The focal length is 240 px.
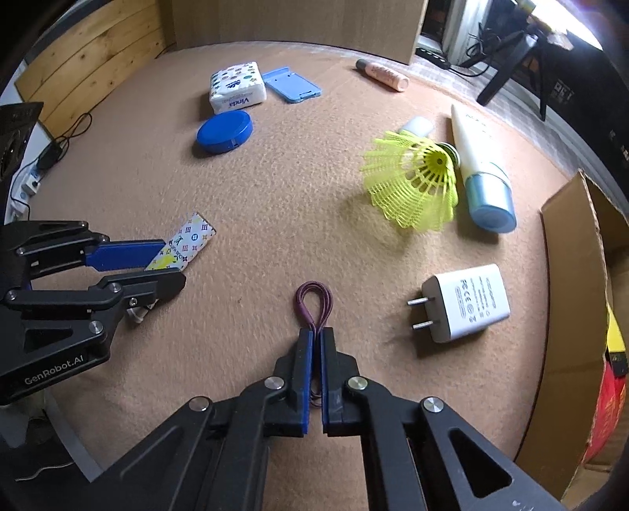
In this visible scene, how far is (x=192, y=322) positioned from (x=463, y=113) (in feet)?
0.92

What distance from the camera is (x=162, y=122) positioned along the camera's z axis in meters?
0.20

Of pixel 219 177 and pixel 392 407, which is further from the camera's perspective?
pixel 219 177

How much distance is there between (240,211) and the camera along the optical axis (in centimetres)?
15.4

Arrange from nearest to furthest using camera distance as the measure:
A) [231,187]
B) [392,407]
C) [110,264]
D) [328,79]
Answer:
[392,407], [110,264], [231,187], [328,79]

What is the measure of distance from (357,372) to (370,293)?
0.177 feet

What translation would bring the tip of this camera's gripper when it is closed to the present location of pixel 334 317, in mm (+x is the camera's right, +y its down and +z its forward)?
(9, -12, 2)

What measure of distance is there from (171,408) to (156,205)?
15.4 centimetres

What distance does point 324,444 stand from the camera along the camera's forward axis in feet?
0.36

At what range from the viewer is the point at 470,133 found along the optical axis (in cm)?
14.5

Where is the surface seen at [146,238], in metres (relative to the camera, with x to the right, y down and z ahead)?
(-0.131, -0.026, 0.152)

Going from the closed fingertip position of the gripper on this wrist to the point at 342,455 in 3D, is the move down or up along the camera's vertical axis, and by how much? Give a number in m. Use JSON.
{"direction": "down", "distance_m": 0.065}

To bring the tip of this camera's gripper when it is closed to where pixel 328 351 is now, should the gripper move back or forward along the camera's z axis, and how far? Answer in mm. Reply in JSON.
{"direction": "back", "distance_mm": 30}

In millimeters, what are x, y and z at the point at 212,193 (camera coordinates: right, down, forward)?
(-77, -58, 161)

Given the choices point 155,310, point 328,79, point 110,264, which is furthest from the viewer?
point 328,79

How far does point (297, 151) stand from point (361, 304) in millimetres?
123

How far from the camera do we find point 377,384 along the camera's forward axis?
0.08 meters

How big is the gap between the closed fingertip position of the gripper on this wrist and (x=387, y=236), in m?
0.07

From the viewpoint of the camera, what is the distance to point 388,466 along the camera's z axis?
4.2cm

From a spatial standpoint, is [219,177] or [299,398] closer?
[299,398]

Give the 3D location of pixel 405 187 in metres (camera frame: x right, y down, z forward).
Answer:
(0.059, -0.055, 0.143)

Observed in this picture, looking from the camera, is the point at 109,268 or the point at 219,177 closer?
the point at 109,268

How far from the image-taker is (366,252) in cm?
14.2

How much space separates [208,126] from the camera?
0.17 metres

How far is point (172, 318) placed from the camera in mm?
133

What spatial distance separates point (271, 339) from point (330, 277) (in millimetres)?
48

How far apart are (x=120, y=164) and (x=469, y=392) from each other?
1.241 ft
